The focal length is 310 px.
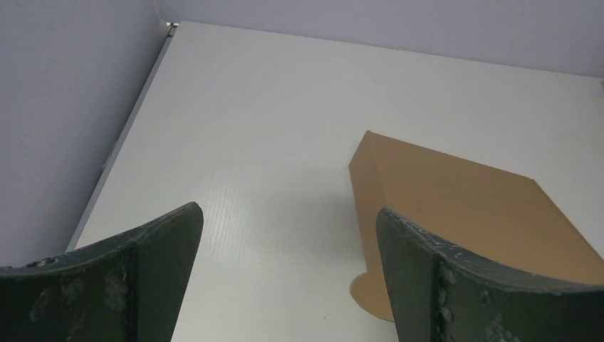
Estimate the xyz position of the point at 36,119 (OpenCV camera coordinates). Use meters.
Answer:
(-0.322, -0.065, 0.370)

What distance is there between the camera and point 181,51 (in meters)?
0.579

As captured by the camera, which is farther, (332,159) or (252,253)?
(332,159)

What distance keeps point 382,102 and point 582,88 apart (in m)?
0.403

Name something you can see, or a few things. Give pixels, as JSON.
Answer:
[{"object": "box", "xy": [463, 206]}]

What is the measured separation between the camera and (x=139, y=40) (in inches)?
22.35

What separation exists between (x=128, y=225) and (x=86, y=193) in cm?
11.4

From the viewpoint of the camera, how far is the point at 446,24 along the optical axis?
560 millimetres

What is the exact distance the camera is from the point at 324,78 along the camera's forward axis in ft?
1.845

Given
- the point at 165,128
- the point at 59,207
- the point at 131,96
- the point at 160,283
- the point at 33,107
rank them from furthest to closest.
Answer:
the point at 131,96, the point at 165,128, the point at 59,207, the point at 33,107, the point at 160,283

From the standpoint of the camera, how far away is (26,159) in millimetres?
363

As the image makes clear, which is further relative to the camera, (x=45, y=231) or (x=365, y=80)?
(x=365, y=80)

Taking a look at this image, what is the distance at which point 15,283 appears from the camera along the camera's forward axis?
0.052 meters

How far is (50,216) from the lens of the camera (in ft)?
1.339

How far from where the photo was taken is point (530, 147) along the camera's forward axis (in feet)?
1.690

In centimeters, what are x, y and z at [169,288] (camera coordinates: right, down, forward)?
(-4.9, 4.3, 11.3)

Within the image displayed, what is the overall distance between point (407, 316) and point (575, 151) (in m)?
0.602

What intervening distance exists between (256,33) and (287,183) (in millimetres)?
337
